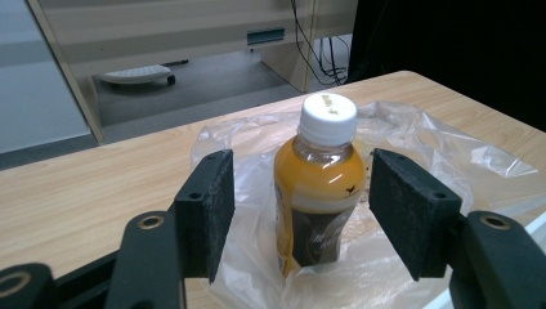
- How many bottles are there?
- Just one.
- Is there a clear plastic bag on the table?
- Yes, a clear plastic bag is spread out on the table.
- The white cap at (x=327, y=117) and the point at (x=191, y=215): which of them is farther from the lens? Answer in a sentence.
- Of the white cap at (x=327, y=117) and the point at (x=191, y=215), the one farther from the camera is the white cap at (x=327, y=117).
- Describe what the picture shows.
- A bottle with an orange label and a white cap stands on a clear plastic bag on a wooden table, between the two black fingers of a gripper.
